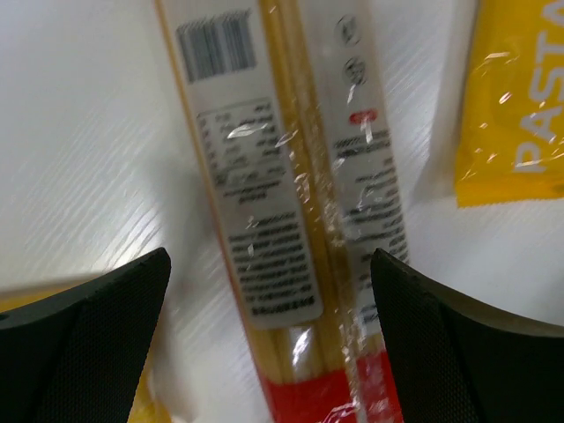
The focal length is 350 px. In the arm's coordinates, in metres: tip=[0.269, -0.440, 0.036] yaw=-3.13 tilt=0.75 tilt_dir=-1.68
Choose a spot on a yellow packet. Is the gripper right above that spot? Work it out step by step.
Yellow packet: at (509, 160)
Going straight down, the gripper lands at: (267, 253)
Gap right in the picture ≈ 0.107 m
Gap up in the picture ≈ 0.041 m
Picture right, in the arm's axes = (cos(yaw), sin(yaw)) = (cos(-3.13), sin(-3.13)) = (-1.000, -0.012)
Picture up, in the arm's axes = (-sin(yaw), cos(yaw)) = (0.012, -1.000)
Move = gap right × picture right + gap up × picture up = 0.107 × (-1.000, -0.012) + 0.041 × (0.012, -1.000) = (-0.107, -0.042) m
New position = tip + move = (0.269, -0.440) + (-0.107, -0.042) = (0.162, -0.482) m
Length of the move = √((-0.107)² + (-0.042)²) = 0.115 m
Lined up (within 0.02 m)? 0.115 ≥ 0.02, so no
